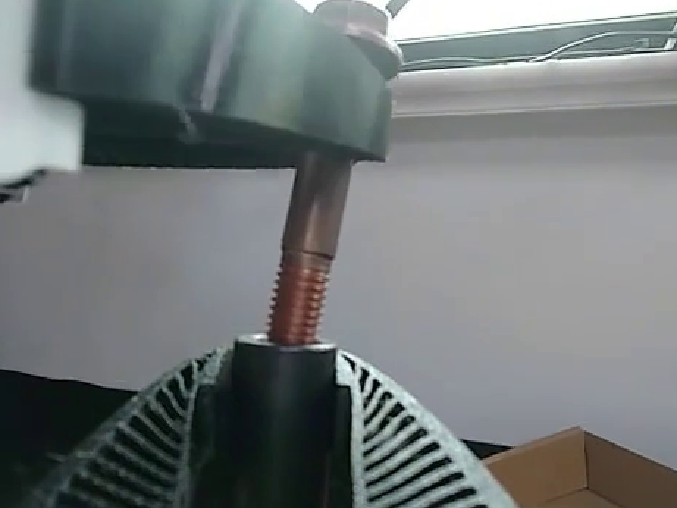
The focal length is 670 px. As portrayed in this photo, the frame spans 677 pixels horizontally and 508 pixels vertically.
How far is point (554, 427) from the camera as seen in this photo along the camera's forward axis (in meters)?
0.491

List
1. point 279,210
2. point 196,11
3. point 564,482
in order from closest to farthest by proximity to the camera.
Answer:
1. point 196,11
2. point 564,482
3. point 279,210

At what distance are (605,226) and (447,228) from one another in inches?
4.05

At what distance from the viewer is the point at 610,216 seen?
17.69 inches

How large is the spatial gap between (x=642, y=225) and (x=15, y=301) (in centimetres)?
55.6

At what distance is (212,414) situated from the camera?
116 mm

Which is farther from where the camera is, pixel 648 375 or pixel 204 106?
pixel 648 375

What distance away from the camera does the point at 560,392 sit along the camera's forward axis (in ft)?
1.589

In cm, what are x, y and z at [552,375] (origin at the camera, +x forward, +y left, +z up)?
(48.4, -15.1, -8.6)

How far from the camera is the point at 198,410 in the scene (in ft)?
0.367

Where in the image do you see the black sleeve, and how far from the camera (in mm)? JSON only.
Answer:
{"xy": [273, 448], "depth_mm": 120}

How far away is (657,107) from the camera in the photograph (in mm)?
425

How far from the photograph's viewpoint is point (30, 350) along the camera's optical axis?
2.131ft

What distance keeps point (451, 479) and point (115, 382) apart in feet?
1.909

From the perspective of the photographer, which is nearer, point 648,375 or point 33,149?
point 33,149

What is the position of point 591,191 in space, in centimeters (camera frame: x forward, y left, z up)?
(45.0, -16.5, 4.1)

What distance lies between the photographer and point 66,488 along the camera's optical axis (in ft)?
0.287

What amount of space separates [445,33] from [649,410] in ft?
1.224
